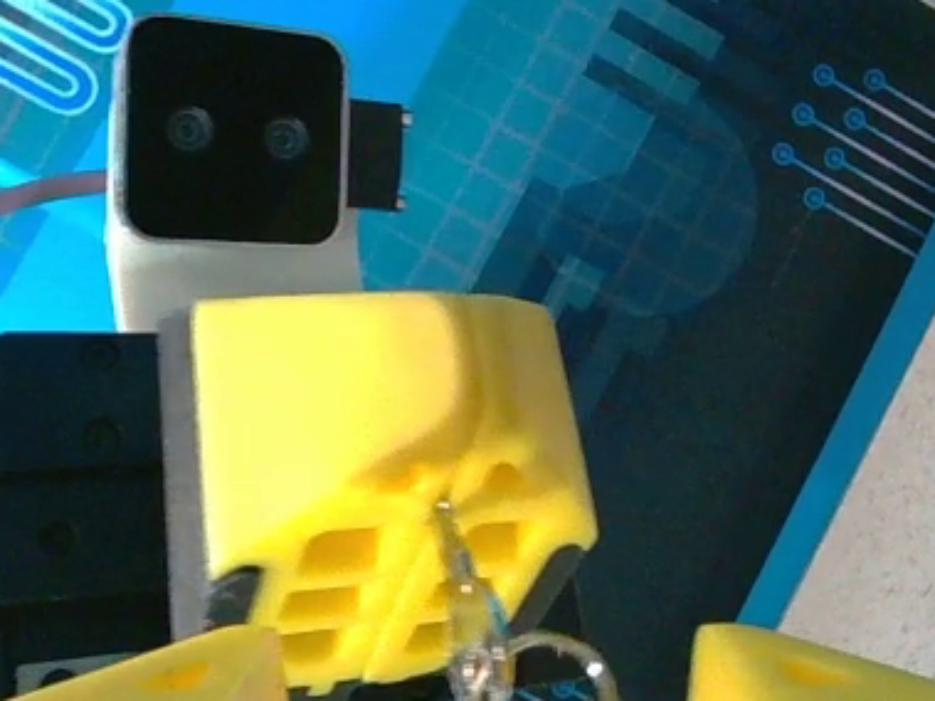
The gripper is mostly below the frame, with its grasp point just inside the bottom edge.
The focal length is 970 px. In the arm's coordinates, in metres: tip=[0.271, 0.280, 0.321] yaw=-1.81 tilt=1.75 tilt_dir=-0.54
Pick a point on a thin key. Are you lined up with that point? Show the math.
Thin key: at (462, 578)
Where the gripper would land if lowered vertically: right of the image
Gap right in the image ≈ -0.002 m
Gap up in the image ≈ 0.025 m
Image right, in the arm's axes = (cos(yaw), sin(yaw)) = (cos(-1.81), sin(-1.81)) = (-0.237, -0.972)
Image up, in the arm's axes = (-sin(yaw), cos(yaw)) = (0.972, -0.237)
Move = gap right × image right + gap up × image up = -0.002 × (-0.237, -0.972) + 0.025 × (0.972, -0.237) = (0.025, -0.004) m
New position = tip + move = (0.271, 0.280) + (0.025, -0.004) = (0.296, 0.276) m
Length of the move = √(0.025² + (-0.004)²) = 0.025 m
Lined up (within 0.02 m)? 0.025 ≥ 0.02, so no
